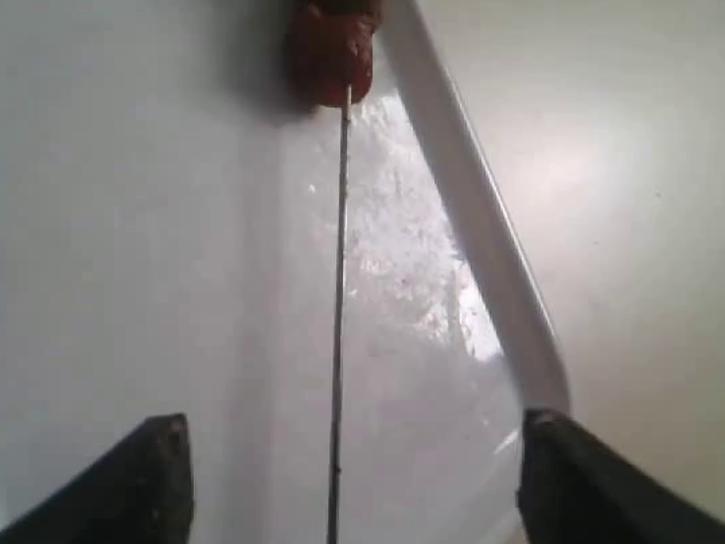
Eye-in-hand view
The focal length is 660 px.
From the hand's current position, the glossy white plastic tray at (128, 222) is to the left.
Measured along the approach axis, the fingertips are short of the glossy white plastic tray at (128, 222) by 4.8 centimetres.
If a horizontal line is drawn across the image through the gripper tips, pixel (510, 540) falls below it.
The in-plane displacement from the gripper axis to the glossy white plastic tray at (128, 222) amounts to 5.3 centimetres left and 3.1 centimetres up.
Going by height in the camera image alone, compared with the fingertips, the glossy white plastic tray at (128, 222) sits higher.
